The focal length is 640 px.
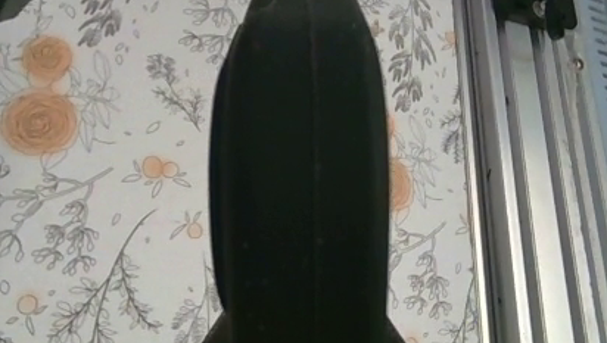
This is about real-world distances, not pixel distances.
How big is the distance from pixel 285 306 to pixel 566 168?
1.412ft

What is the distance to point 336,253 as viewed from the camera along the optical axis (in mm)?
61

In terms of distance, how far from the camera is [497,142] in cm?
43.9

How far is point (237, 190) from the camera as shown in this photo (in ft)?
0.20

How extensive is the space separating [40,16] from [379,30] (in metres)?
0.22

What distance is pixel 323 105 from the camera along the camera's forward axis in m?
0.06

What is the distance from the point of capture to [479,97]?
0.45 m

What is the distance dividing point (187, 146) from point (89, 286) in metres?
0.09

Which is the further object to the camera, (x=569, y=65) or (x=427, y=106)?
(x=569, y=65)

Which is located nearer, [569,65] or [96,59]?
[96,59]

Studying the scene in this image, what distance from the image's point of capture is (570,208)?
438mm

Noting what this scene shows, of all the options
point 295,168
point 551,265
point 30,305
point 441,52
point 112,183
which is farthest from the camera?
point 441,52

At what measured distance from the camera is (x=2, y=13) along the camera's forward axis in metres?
0.18

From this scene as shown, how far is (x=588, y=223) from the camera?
0.44m

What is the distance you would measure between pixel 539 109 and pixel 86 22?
1.043 ft

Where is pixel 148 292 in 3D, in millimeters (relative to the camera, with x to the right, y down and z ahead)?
(-79, 61, 330)

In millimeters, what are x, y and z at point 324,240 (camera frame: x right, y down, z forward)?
(2, 6, 61)

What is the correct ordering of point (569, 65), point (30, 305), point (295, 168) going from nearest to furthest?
point (295, 168) < point (30, 305) < point (569, 65)

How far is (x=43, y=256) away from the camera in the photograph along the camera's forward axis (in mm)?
319

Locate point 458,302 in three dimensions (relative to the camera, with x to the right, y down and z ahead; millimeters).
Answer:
(92, 77, 388)

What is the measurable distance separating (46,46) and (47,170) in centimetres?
7.6

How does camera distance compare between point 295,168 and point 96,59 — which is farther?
point 96,59

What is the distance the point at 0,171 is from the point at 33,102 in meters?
0.04
